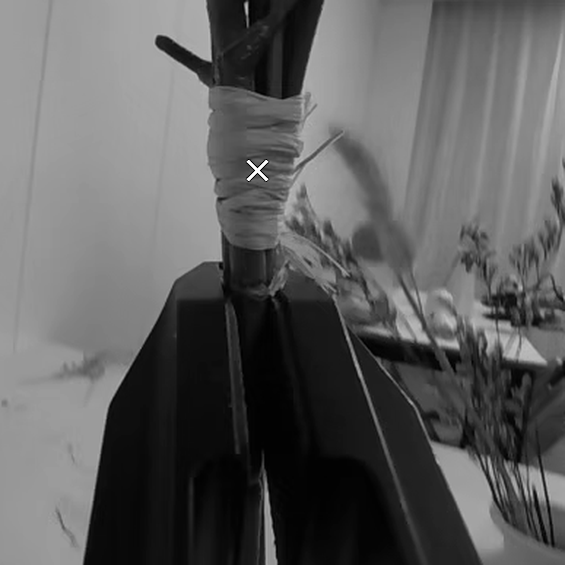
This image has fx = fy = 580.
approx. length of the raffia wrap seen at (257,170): 2.0 cm.
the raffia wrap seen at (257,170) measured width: 1.1 cm.
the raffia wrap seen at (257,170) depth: 7.6 cm.
